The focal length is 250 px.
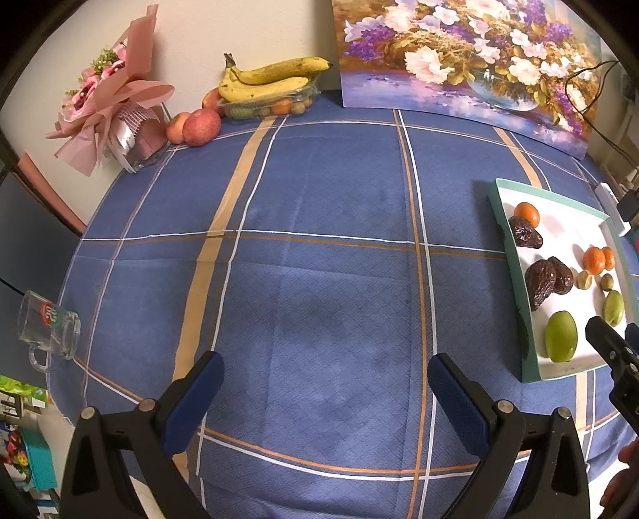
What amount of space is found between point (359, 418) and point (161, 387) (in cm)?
20.2

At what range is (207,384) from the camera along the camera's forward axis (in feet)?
0.286

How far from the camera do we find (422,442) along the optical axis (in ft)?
0.520

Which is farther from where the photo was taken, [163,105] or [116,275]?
[163,105]

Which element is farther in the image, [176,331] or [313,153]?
[313,153]

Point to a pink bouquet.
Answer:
[112,100]

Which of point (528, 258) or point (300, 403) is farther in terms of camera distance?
point (528, 258)

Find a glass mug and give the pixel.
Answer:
[48,329]

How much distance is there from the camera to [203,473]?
159mm

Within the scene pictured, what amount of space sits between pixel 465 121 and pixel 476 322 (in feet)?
1.247

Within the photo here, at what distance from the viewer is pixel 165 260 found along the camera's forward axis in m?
0.267

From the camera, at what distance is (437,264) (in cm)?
22.3

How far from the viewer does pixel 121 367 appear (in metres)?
0.212

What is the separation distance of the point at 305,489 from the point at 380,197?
304mm

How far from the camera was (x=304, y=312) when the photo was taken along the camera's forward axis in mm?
219

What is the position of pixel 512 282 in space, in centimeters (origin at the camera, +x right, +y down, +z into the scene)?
(20.0, 0.1, 20.4)

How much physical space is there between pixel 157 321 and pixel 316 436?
0.209 m

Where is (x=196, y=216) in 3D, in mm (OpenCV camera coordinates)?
(-169, -85, 289)

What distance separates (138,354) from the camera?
8.57 inches
